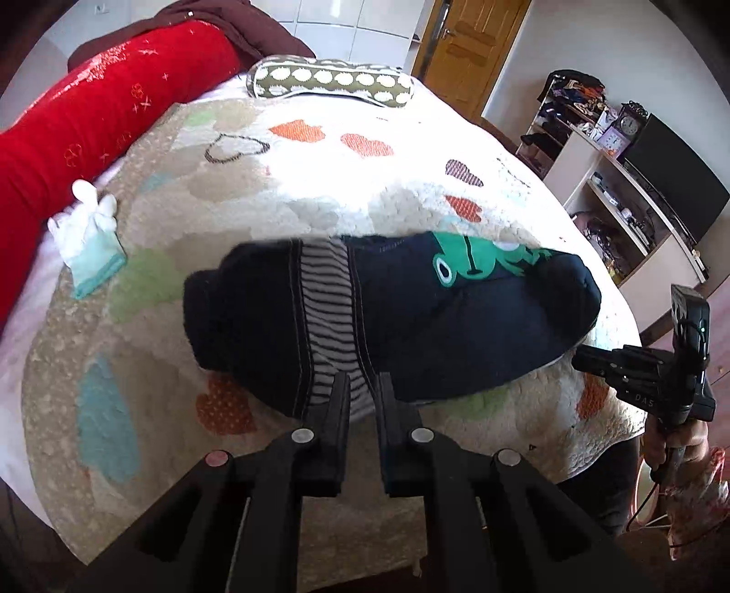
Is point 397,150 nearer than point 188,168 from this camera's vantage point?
No

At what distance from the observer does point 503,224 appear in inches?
14.32

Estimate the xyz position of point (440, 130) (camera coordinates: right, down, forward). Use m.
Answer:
(0.183, -0.414, 0.545)

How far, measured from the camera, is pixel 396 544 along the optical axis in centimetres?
14.0

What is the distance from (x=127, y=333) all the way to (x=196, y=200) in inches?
6.80

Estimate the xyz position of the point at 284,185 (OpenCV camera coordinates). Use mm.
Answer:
(-94, -148, 309)

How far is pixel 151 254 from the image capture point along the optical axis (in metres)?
0.218

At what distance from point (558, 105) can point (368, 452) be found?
251.1 centimetres

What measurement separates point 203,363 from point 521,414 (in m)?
0.266

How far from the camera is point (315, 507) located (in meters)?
0.150

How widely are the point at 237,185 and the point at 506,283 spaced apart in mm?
321

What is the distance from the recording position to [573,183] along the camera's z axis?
123.0cm

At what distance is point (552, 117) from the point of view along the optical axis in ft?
4.691

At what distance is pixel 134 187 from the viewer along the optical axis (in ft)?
0.847

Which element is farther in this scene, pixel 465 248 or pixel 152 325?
pixel 465 248

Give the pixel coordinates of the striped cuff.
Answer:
(330,319)

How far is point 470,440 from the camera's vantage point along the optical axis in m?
0.196

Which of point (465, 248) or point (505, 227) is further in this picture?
point (505, 227)
